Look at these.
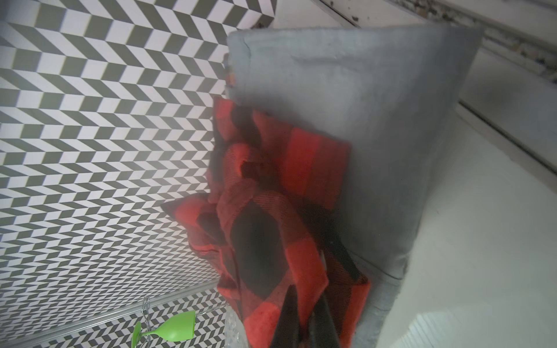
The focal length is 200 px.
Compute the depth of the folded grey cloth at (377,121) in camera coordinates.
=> 9.3 centimetres
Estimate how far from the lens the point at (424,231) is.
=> 10.7 centimetres
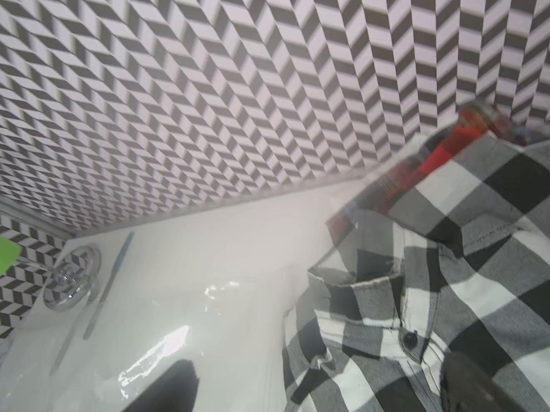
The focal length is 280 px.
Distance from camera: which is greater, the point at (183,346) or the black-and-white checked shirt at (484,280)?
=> the point at (183,346)
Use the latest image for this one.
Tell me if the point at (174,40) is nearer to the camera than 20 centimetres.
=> no
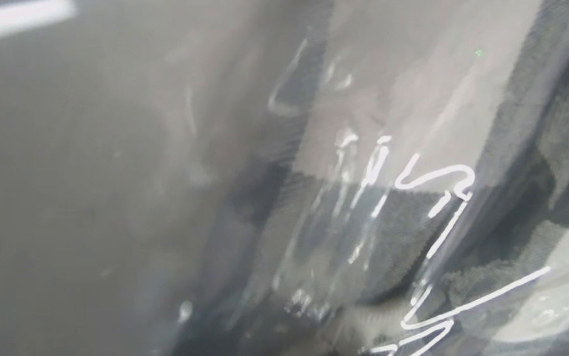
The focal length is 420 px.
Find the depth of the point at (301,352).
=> 9.2 centimetres
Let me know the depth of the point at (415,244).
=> 9.6 centimetres
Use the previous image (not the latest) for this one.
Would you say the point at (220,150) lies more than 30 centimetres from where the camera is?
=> yes
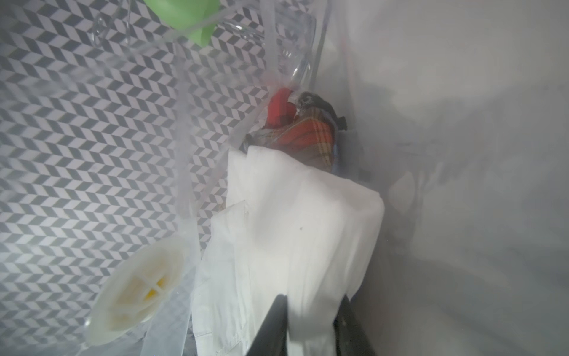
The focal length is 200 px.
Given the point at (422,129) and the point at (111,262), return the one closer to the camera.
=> the point at (422,129)
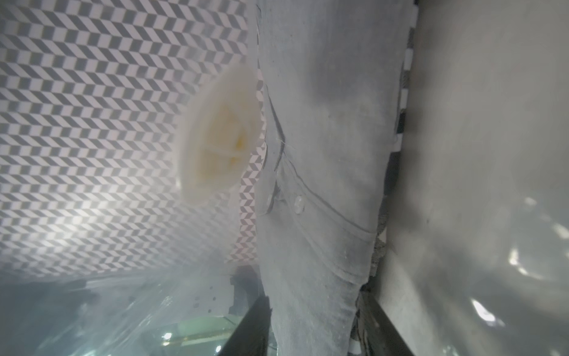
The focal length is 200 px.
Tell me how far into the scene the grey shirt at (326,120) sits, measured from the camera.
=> 10.2 centimetres
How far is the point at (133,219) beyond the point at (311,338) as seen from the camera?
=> 38.2 centimetres
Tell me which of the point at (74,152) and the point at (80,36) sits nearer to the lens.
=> the point at (80,36)
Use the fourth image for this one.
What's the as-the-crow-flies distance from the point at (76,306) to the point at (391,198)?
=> 67.0 centimetres
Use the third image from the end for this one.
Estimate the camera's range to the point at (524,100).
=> 8.6 centimetres
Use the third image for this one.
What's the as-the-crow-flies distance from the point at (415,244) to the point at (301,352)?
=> 3.3 centimetres
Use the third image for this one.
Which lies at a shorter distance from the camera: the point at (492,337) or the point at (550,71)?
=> the point at (550,71)
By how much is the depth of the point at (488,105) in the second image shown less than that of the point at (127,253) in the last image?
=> 18.2 centimetres
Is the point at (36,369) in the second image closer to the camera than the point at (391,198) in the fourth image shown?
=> no
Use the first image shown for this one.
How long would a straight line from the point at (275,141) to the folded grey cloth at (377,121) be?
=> 6.2 centimetres
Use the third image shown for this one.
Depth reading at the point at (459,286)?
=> 11.0 centimetres
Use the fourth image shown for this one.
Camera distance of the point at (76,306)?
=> 44.2 centimetres
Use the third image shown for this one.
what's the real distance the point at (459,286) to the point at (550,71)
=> 5.4 centimetres
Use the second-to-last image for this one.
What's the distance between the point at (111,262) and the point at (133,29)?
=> 45.0 centimetres
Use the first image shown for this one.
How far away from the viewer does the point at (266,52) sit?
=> 14.1 centimetres
